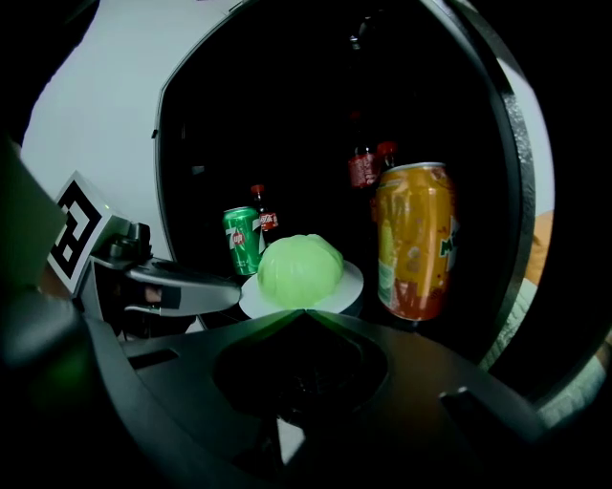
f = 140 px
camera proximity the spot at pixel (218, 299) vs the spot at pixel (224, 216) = the spot at pixel (218, 299)
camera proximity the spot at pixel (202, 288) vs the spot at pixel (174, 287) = the spot at pixel (174, 287)
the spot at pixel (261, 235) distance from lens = 241 mm
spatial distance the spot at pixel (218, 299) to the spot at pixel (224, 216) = 140 mm
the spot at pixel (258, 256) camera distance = 231 mm
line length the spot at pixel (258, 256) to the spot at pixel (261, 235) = 37 mm
